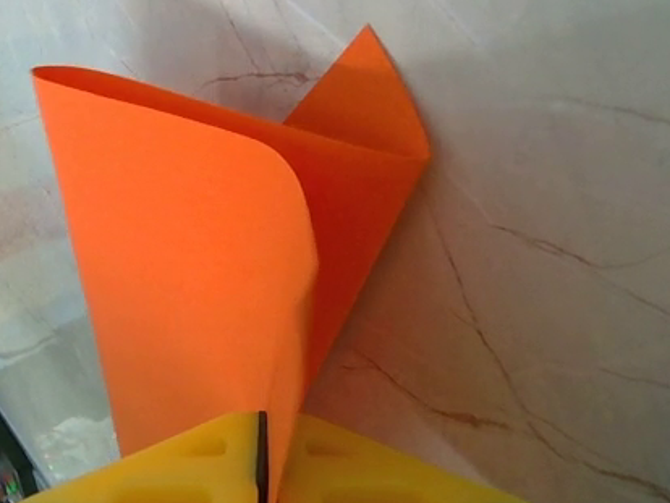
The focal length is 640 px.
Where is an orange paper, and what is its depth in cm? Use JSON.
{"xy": [230, 228], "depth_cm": 10.0}
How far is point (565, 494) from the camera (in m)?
0.08
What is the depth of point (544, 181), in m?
0.07
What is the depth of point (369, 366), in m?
0.10
